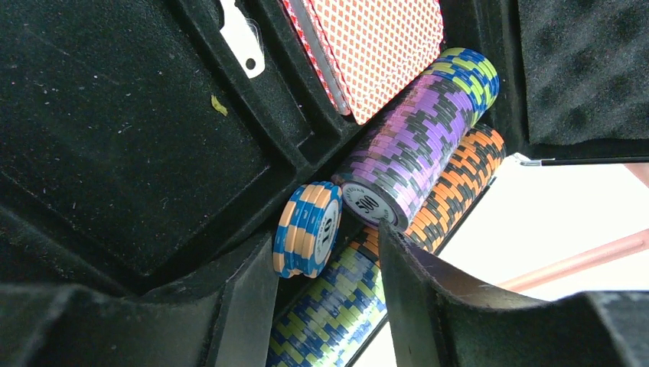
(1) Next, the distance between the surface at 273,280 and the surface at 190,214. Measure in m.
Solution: 0.040 m.
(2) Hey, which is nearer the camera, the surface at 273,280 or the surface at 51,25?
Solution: The surface at 51,25.
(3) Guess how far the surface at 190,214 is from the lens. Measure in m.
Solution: 0.125 m.
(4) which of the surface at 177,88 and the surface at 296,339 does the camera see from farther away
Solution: The surface at 296,339.
